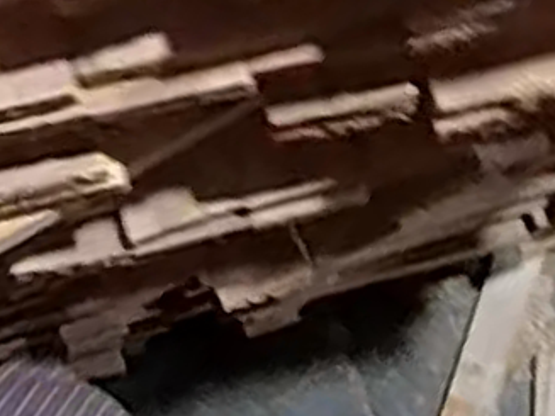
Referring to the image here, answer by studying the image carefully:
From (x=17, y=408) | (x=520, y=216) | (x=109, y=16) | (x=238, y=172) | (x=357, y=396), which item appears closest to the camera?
(x=109, y=16)

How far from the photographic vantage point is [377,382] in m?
1.374

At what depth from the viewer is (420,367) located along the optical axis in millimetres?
1375

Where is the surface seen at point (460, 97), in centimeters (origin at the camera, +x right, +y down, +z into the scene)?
(7.6, -4.6, 46.4)

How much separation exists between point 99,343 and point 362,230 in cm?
50.1

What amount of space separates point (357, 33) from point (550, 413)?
39.93 inches

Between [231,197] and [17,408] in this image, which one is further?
[17,408]

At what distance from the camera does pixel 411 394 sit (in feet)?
4.480

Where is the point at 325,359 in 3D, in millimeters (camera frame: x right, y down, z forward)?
(59, 187, 1383)

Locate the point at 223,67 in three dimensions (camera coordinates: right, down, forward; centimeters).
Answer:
(-2.0, -5.3, 42.6)

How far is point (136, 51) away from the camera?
41.6 centimetres

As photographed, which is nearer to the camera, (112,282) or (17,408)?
(17,408)

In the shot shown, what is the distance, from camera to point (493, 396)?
1349 millimetres

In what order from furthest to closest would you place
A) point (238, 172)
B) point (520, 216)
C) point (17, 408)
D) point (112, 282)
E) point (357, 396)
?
point (357, 396)
point (520, 216)
point (112, 282)
point (17, 408)
point (238, 172)

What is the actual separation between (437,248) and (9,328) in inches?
18.13

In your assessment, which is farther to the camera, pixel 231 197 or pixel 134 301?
pixel 134 301

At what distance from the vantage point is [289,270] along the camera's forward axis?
28.50 inches

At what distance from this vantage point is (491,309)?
1392mm

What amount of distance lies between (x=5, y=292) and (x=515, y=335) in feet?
2.100

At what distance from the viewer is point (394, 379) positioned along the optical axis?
1374 mm

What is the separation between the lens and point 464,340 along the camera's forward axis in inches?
54.38

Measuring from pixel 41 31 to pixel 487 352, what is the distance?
104.7cm
